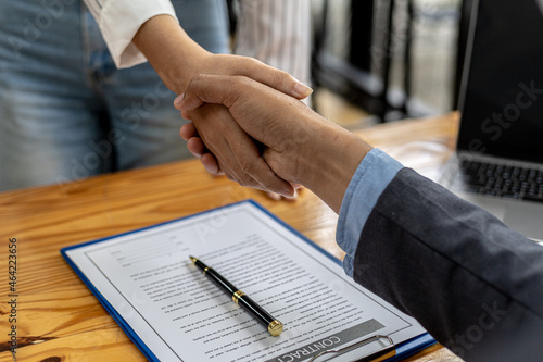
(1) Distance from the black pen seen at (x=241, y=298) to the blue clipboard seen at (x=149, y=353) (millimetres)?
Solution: approximately 98 millimetres
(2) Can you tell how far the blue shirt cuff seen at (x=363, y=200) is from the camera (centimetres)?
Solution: approximately 65.7 centimetres
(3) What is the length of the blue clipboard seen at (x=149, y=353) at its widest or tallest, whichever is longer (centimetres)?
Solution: approximately 31.3 centimetres
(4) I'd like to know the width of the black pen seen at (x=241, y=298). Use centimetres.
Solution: approximately 1.1 centimetres
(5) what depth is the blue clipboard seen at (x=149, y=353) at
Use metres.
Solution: approximately 0.673 metres
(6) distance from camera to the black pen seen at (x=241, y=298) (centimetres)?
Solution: approximately 72.7 centimetres
